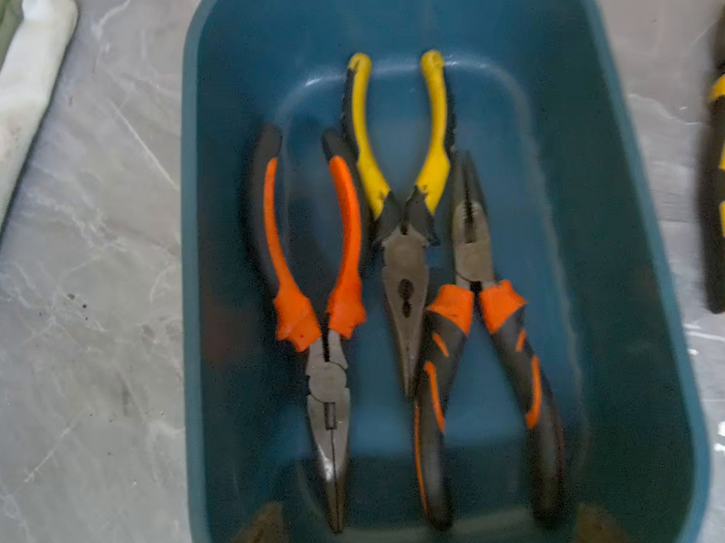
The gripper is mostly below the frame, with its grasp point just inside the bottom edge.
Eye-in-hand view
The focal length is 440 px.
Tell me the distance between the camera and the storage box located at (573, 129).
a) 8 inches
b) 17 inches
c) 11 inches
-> a
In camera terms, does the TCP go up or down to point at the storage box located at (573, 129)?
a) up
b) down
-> a
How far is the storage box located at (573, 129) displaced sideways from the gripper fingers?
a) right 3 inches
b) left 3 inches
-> a
